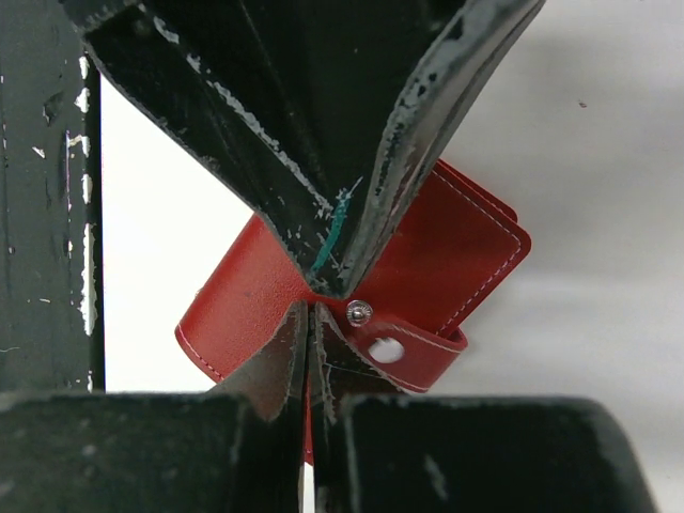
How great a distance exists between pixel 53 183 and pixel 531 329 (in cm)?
19.1

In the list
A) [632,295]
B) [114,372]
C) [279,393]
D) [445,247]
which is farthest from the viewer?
[114,372]

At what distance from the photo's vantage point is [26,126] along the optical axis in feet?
0.58

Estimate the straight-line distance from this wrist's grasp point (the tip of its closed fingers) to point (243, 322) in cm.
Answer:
2.4

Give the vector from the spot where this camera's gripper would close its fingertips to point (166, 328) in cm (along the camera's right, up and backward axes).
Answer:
(-6.0, -1.2, -3.4)

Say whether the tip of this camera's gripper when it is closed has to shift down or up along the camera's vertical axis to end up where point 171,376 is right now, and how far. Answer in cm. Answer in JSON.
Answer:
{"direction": "down", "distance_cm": 3.3}

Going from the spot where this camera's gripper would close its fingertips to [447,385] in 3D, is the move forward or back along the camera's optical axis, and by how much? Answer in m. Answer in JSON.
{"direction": "forward", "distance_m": 0.022}

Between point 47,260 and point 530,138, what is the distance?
0.19 meters

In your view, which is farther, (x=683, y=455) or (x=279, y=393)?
(x=683, y=455)

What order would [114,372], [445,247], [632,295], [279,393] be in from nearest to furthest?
[279,393]
[445,247]
[632,295]
[114,372]

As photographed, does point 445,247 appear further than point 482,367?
No

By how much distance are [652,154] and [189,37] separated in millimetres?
147

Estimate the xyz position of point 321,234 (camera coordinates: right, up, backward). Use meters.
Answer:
(-0.005, 0.005, -0.099)

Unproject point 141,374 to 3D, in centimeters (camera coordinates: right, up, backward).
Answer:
(-8.4, -5.0, -18.9)

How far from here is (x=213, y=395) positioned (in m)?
0.03

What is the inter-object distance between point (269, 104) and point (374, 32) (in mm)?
23

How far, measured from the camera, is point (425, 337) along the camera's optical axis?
5.60 inches

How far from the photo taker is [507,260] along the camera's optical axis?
0.14m

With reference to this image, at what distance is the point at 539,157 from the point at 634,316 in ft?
0.20

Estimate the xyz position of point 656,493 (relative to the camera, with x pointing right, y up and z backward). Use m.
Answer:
(0.110, -0.083, -0.167)

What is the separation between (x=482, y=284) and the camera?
0.14m

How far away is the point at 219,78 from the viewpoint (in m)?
0.07

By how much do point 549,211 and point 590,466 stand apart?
139mm

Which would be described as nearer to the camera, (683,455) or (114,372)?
(683,455)

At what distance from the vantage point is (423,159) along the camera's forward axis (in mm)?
75

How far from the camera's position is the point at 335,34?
6.3 centimetres

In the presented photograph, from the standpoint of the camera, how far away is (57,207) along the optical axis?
7.14 inches
